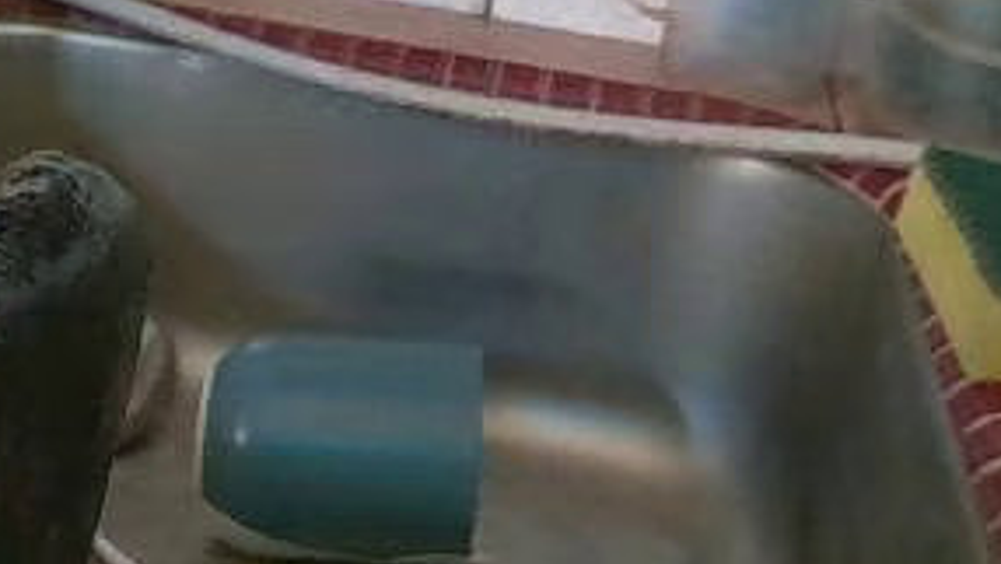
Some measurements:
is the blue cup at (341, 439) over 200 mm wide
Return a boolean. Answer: false
